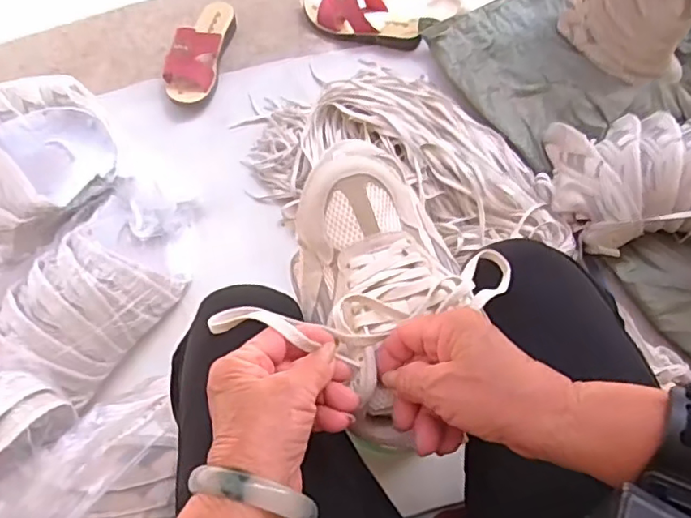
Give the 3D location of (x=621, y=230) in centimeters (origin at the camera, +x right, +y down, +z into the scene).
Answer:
(39.7, -4.1, 83.7)

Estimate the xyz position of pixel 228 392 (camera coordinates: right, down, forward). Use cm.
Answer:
(-6.3, 7.1, 30.6)

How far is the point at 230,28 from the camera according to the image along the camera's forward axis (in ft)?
3.56

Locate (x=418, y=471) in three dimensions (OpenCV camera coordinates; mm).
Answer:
(94, 274, 743)

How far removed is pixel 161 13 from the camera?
112.2 cm

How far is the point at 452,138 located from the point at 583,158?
19.0cm

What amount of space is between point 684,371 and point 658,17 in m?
0.60

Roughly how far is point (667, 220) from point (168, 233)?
736mm

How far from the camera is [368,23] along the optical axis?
3.458ft

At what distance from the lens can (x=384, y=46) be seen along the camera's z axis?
107.6 centimetres

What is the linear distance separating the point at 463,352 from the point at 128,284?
58.8 cm

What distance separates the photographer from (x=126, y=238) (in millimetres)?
840

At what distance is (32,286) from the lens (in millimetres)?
719

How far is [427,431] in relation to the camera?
336 mm

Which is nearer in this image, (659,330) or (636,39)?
(659,330)

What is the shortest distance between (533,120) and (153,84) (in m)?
0.66

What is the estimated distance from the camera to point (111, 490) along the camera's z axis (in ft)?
2.12

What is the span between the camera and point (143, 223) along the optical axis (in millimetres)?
849

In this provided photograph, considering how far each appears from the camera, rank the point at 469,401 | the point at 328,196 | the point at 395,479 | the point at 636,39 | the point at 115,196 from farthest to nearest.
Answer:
the point at 636,39
the point at 115,196
the point at 395,479
the point at 328,196
the point at 469,401

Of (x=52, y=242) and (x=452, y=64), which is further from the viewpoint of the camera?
(x=452, y=64)

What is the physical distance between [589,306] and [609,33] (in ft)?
2.47

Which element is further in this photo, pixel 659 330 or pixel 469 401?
pixel 659 330

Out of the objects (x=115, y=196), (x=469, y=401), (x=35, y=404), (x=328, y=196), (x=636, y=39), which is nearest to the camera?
(x=469, y=401)
